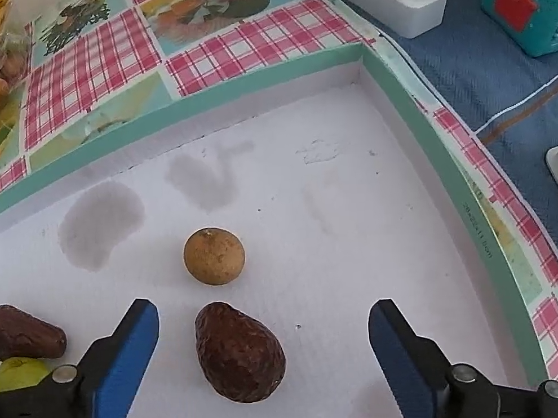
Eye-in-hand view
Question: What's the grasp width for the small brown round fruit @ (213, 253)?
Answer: 0.026 meters

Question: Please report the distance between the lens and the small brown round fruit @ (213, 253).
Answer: 0.141 meters

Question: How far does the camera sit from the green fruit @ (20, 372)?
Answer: 0.123 meters

